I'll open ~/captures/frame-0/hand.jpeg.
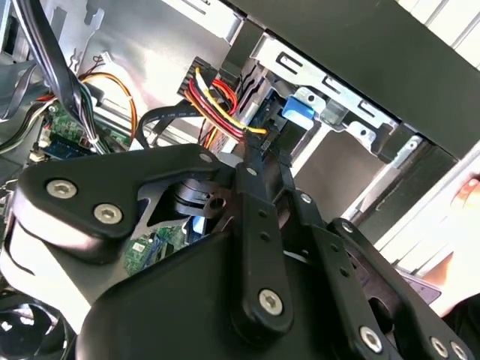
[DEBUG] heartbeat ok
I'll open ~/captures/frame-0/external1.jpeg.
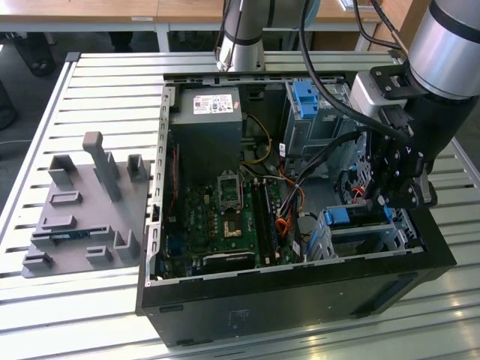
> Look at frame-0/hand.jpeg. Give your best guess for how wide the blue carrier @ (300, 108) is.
roughly 1.6 cm
